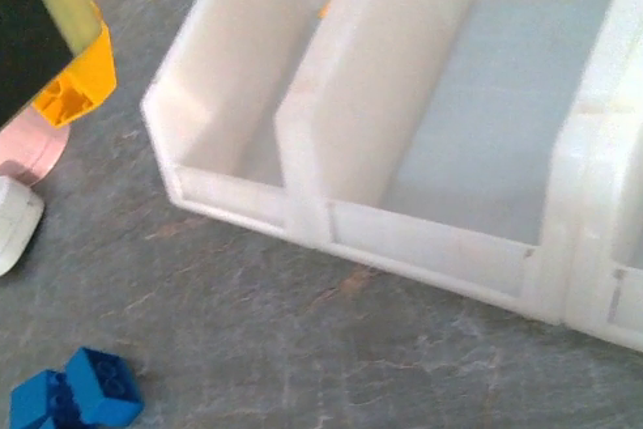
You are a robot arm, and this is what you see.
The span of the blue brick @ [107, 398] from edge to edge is 0.037m.
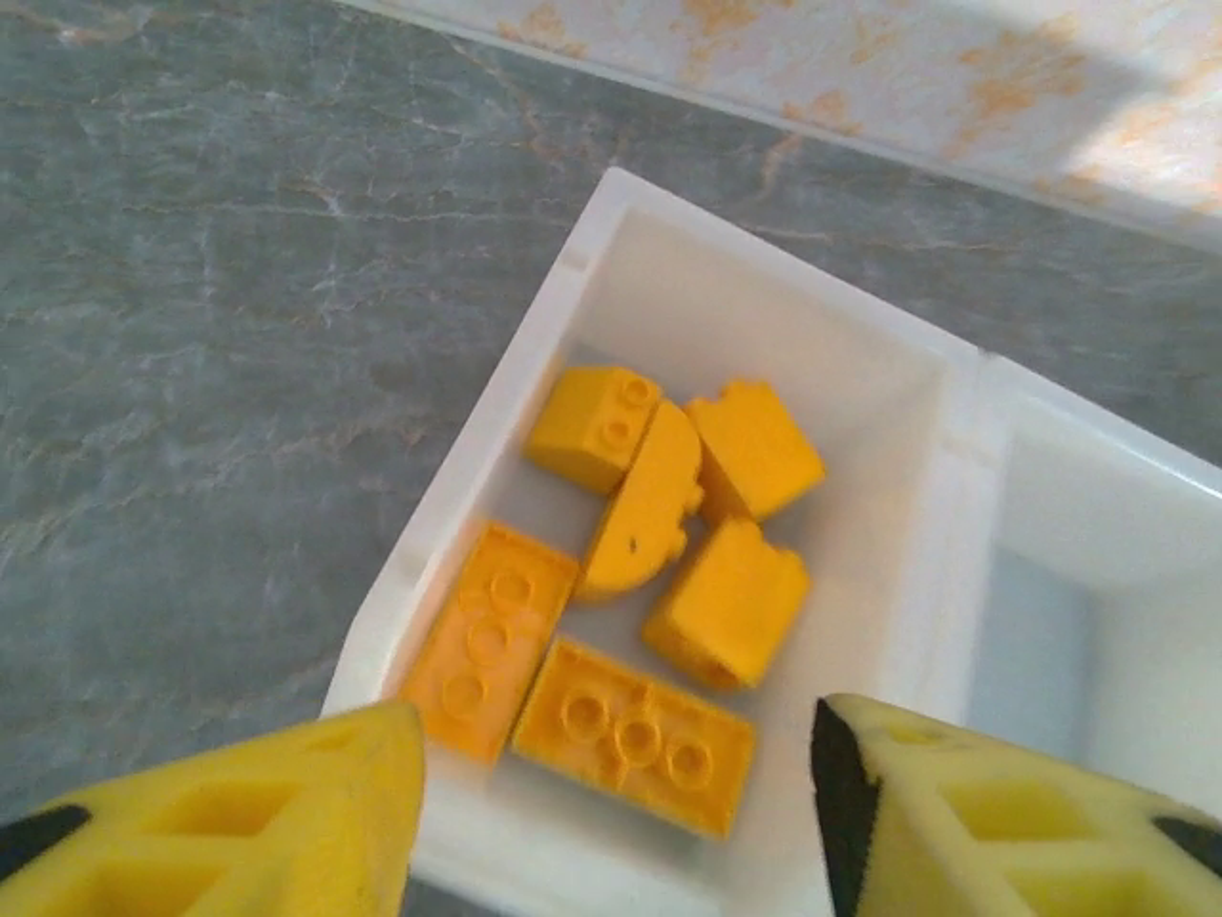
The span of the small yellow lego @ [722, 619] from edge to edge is 0.034m.
